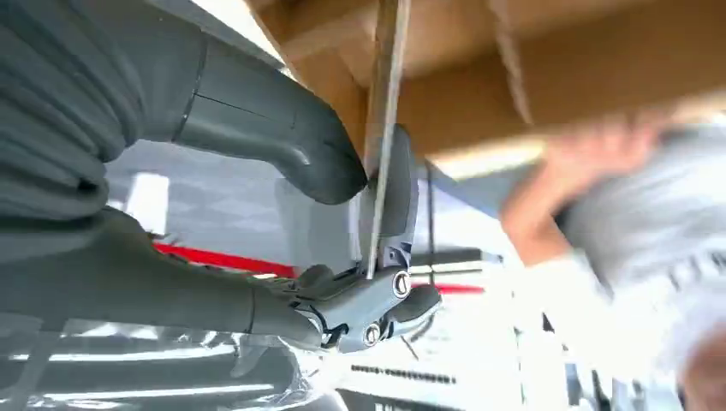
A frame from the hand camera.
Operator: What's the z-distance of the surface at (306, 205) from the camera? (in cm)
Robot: 126.5
